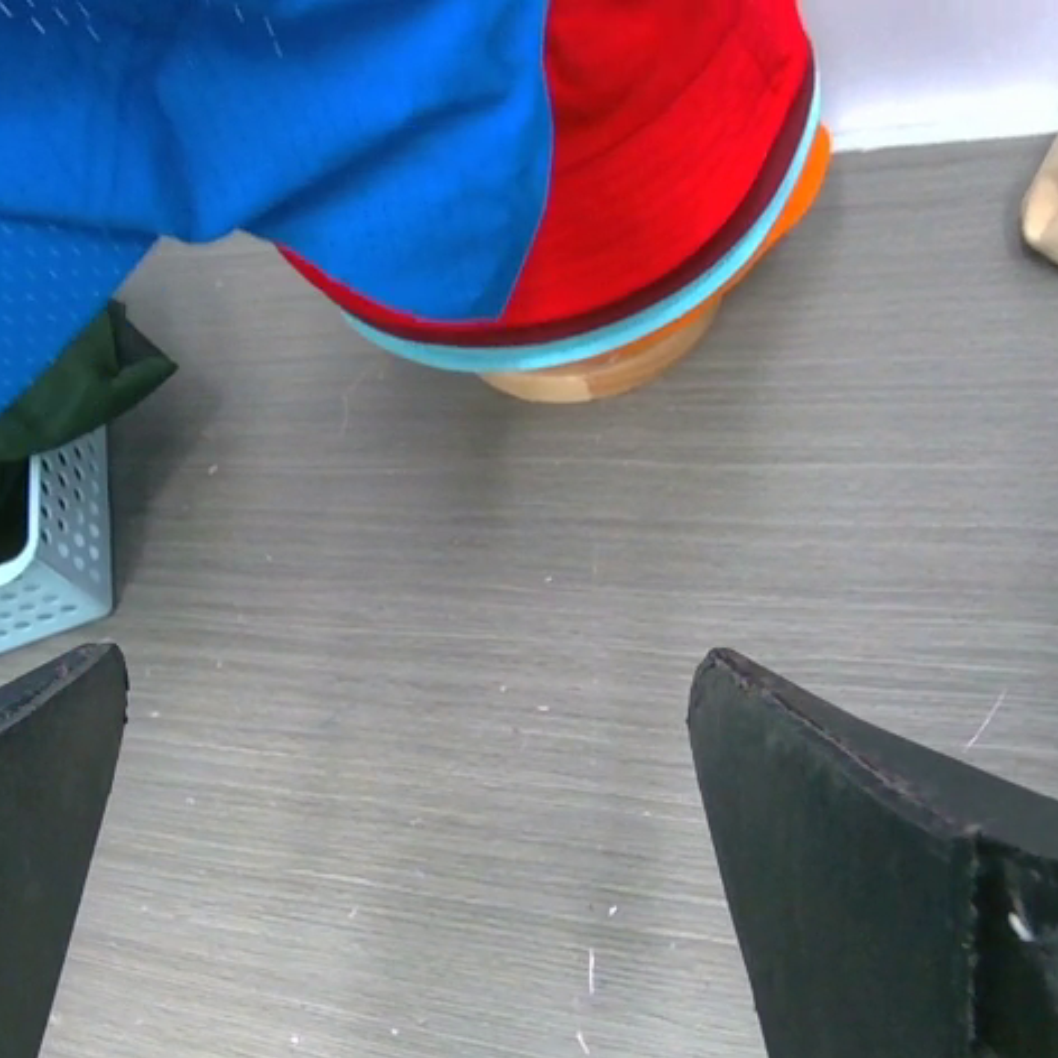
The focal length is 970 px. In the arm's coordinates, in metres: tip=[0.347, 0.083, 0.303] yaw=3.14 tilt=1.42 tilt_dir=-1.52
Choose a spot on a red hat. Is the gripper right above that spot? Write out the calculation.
Red hat: pixel (678, 72)
Going straight down, the gripper lands at: (631, 943)
Error right in the image ≈ 0.071 m
Error up in the image ≈ 0.265 m
Image right, in the arm's axes = (cos(yaw), sin(yaw)) = (cos(3.14), sin(3.14)) = (-1.000, 0.002)
Image up, in the arm's axes = (-sin(yaw), cos(yaw)) = (-0.002, -1.000)
Move = error right * image right + error up * image up = 0.071 * (-1.000, 0.002) + 0.265 * (-0.002, -1.000) = (-0.072, -0.265) m
New position = tip + move = (0.347, 0.083) + (-0.072, -0.265) = (0.275, -0.182) m
Length of the move = sqrt((-0.072)^2 + (-0.265)^2) = 0.275 m
Lined up (within 0.02 m)? 0.275 >= 0.02, so no
